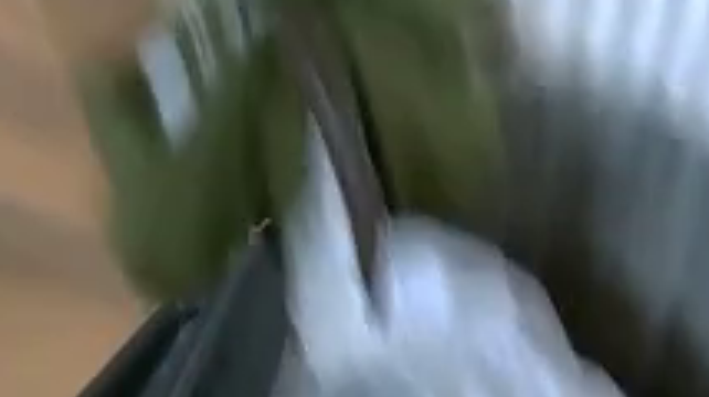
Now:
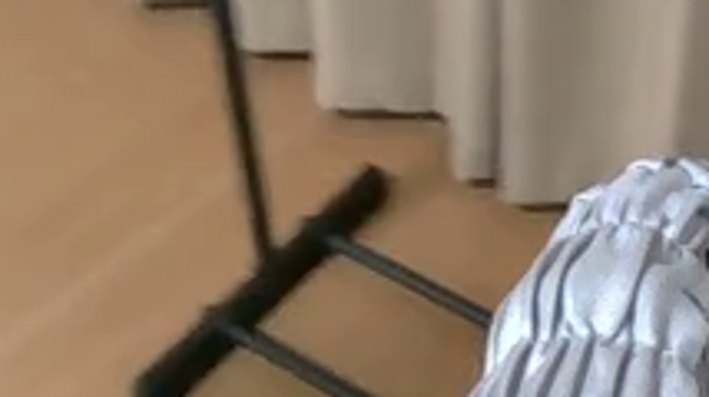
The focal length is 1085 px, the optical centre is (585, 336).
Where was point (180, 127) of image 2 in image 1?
out of view
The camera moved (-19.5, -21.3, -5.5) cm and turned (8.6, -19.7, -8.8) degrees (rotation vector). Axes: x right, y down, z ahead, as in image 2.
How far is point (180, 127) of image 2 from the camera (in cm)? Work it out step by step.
Same point in image 1: out of view, so can't triangulate
Depth by eye ≈ 124.0 cm
